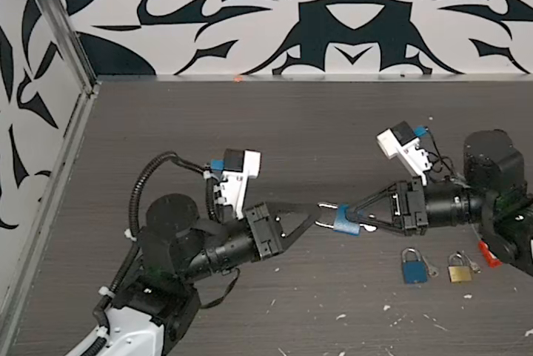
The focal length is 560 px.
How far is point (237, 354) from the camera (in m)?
0.867
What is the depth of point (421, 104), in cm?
126.2
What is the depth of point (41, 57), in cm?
111.5
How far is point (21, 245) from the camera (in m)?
1.037
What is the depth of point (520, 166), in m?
0.652
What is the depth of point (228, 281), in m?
0.697
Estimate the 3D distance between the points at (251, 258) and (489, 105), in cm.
73.9
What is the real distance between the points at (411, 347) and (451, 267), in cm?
15.7
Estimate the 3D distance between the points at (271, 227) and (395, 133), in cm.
20.6
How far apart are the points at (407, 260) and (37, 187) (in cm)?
73.4
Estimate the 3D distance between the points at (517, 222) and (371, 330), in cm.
35.3
